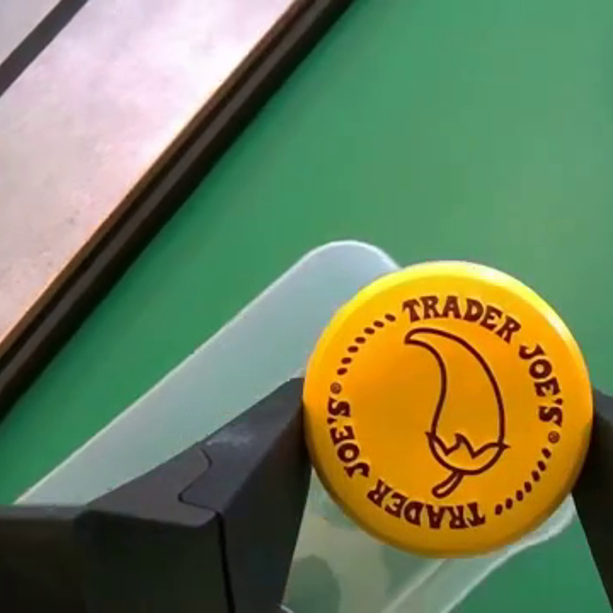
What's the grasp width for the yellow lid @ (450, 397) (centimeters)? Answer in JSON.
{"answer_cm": 4.6}
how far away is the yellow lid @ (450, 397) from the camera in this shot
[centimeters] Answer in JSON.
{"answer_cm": 8.8}
